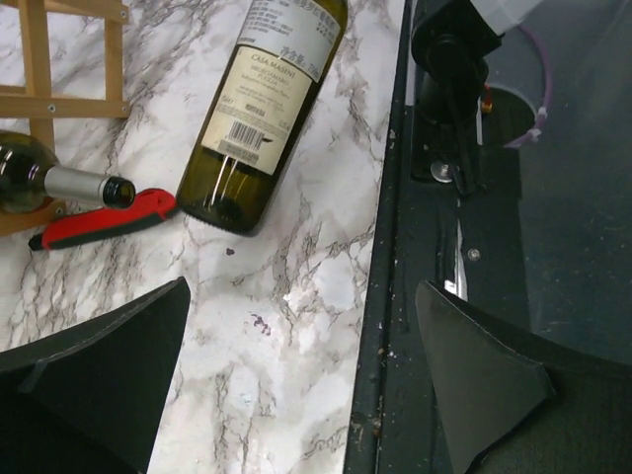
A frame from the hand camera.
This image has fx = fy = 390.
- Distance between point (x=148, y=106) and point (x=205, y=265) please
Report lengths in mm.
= 246
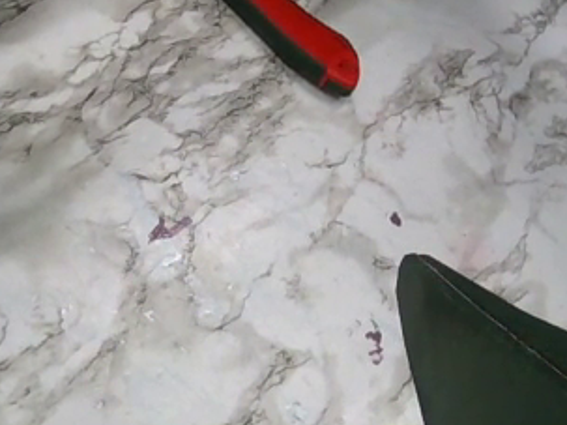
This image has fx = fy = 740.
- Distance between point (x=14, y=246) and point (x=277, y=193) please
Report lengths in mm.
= 157
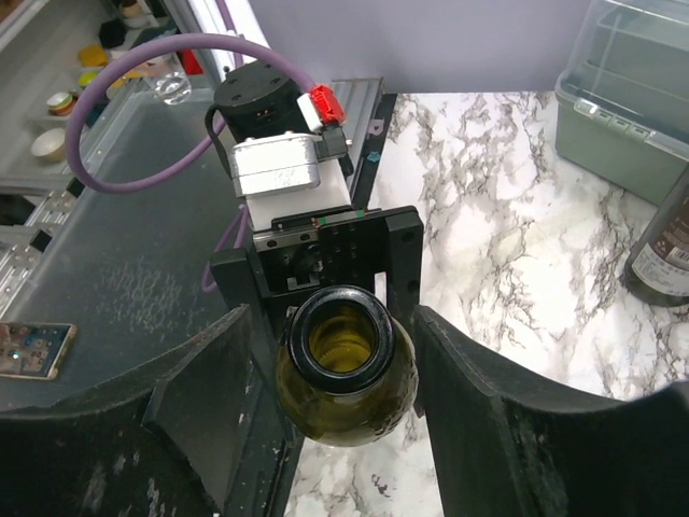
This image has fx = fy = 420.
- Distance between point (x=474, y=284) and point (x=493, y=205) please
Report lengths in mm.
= 122
